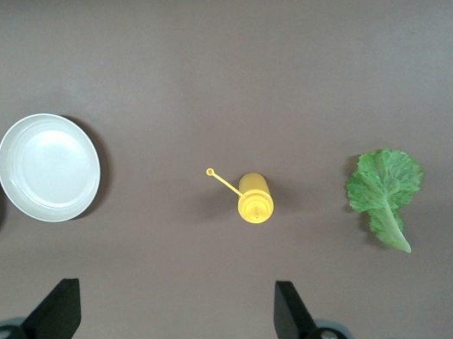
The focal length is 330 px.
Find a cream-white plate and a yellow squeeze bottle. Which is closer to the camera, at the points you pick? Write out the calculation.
Cream-white plate: pixel (48, 160), depth ≈ 61.2 cm
Yellow squeeze bottle: pixel (256, 205), depth ≈ 43.6 cm
Depths: 43.6 < 61.2
Closer: yellow squeeze bottle
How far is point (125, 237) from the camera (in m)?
0.63
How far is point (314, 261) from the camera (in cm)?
59.2
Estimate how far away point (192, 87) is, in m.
0.57
